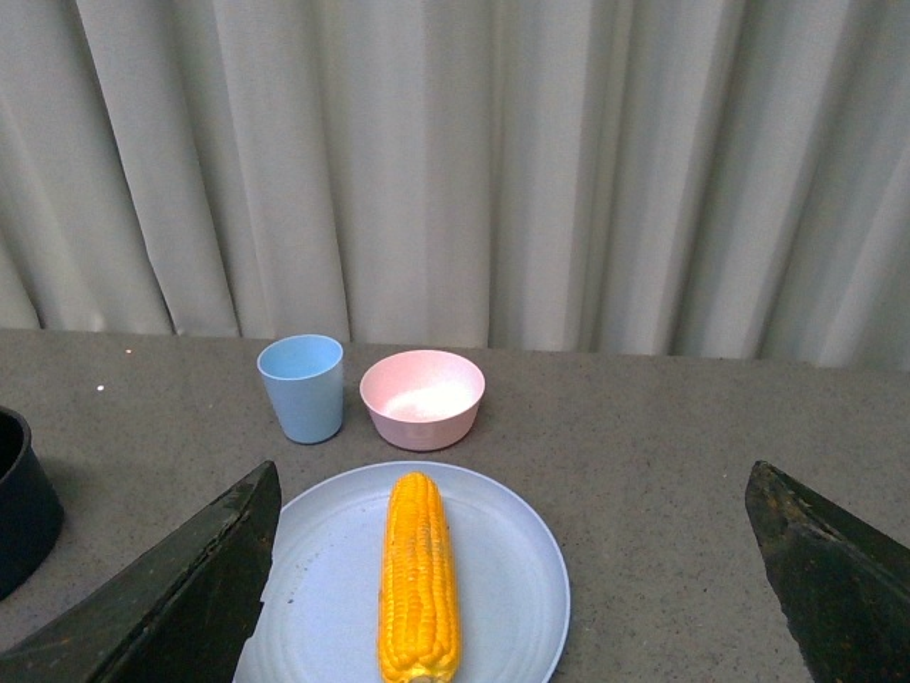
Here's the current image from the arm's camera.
(1) If the items were numbered upward starting from the bottom of the picture, which of the corn @ x=418, y=648 or the cup @ x=304, y=383 gets the smaller number?
Solution: The corn
(2) Which of the gripper's sides, right or left, faces away from the cup @ x=304, y=383 from the wrist camera's view?
Solution: Right
(3) If a grayscale depth render shows close things white and distant things black, which would be whiter, the cup @ x=304, y=383 or the corn @ x=418, y=648?
Solution: The corn
